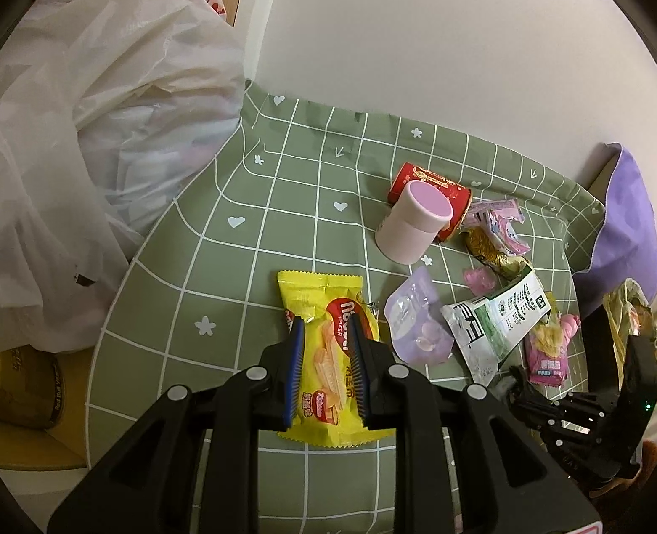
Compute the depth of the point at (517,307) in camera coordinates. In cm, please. 20.8cm
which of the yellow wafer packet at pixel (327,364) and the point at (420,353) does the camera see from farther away The point at (420,353)
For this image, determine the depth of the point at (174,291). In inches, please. 6.2in
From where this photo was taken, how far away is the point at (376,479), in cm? 12.5cm
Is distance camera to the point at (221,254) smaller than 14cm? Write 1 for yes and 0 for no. 0
